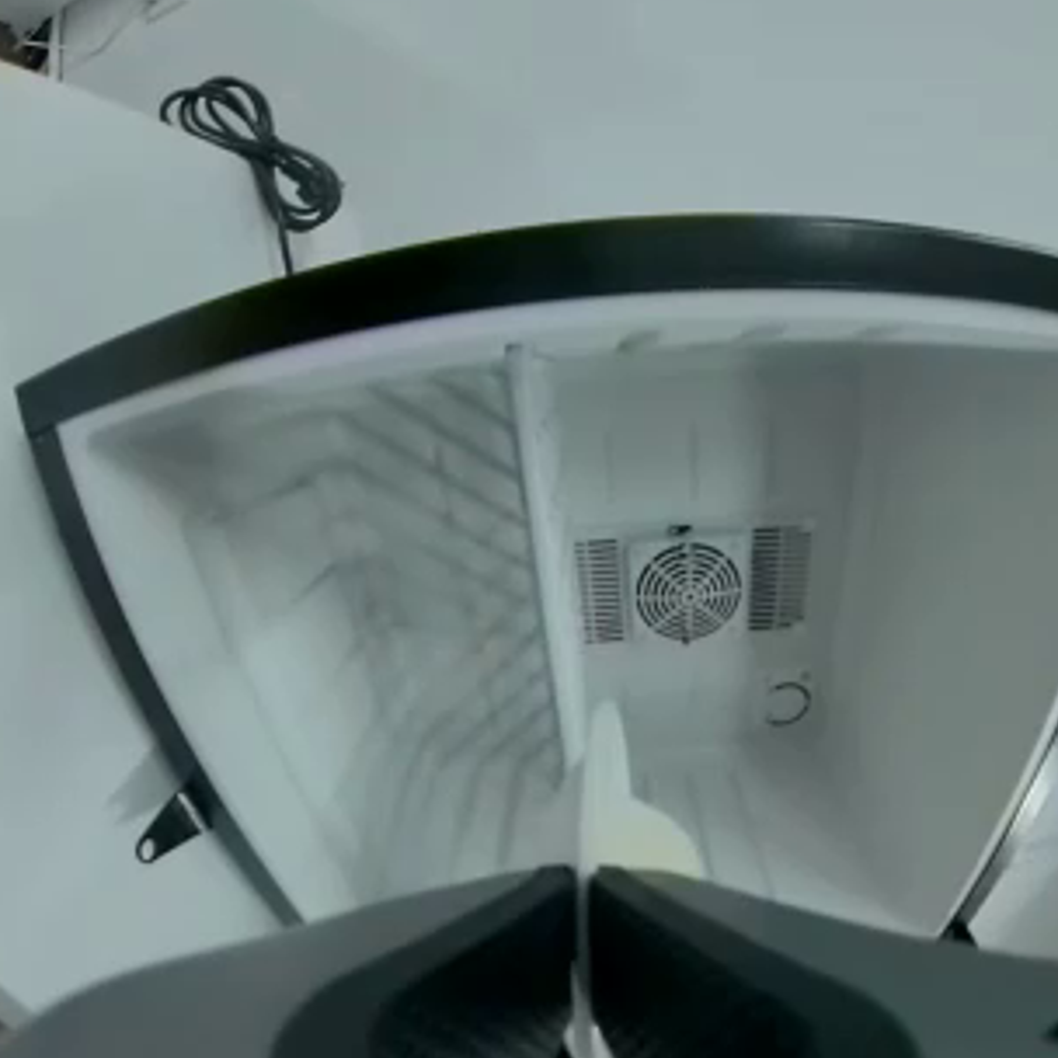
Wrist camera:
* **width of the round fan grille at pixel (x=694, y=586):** 7.9 cm
